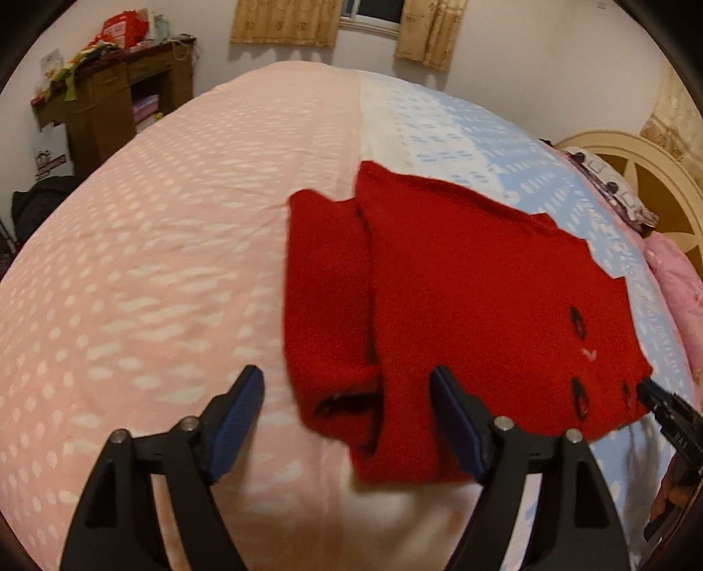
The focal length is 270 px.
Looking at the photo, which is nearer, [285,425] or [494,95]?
[285,425]

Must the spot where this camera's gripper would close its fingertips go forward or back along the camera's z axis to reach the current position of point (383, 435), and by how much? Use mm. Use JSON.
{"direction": "back", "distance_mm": 35}

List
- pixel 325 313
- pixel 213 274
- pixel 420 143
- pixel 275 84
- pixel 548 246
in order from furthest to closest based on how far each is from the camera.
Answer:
pixel 275 84, pixel 420 143, pixel 548 246, pixel 213 274, pixel 325 313

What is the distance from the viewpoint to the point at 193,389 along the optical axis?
0.11 m

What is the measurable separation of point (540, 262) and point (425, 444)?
20.9 centimetres

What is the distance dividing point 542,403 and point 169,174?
13.62 inches

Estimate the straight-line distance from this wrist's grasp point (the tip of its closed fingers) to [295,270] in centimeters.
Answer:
5.4

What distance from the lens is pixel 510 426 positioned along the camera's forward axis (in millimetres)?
67

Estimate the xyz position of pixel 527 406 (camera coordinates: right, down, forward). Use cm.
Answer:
(10.0, 5.8, 11.3)

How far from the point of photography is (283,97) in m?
0.39

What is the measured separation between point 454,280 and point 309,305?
0.10m

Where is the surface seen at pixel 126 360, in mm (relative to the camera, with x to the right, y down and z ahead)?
(-112, 32, 103)

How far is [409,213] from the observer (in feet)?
0.66

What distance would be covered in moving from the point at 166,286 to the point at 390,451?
14.6cm

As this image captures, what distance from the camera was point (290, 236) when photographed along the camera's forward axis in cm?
14.3

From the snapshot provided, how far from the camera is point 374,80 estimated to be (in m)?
0.67

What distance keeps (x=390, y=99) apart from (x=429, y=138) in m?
0.25

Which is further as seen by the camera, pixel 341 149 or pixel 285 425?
pixel 341 149

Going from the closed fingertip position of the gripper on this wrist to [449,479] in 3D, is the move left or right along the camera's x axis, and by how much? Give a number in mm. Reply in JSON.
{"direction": "right", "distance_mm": 49}

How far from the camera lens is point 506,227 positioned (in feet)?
0.75

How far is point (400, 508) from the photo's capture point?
9.5 cm

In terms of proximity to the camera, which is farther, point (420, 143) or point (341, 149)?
point (420, 143)

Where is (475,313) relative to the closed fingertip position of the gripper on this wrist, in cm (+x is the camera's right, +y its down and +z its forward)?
(7.8, -2.6, 1.5)

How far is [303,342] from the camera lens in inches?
4.49

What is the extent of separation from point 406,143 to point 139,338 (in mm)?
392

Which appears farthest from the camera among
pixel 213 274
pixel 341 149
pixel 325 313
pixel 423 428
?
pixel 341 149

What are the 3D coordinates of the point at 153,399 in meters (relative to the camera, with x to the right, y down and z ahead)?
(-0.090, 0.047, 0.097)
